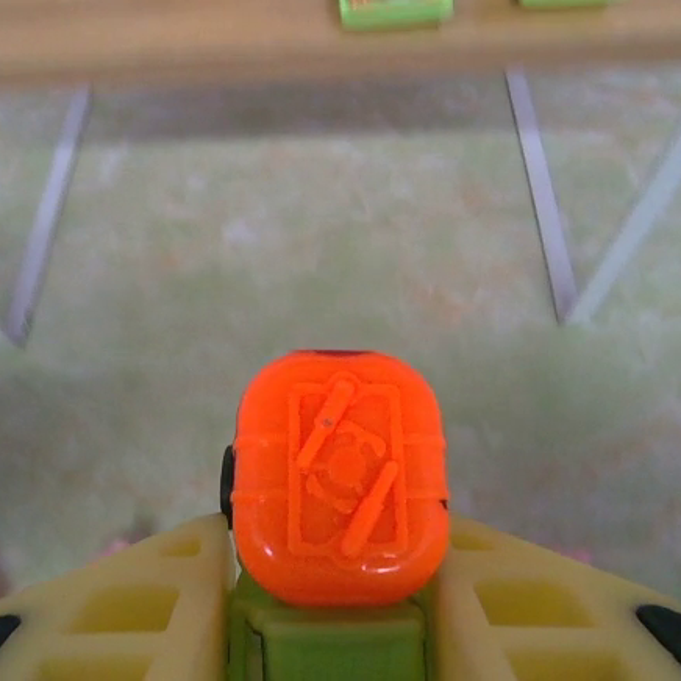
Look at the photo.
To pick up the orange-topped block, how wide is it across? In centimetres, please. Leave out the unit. 2.4
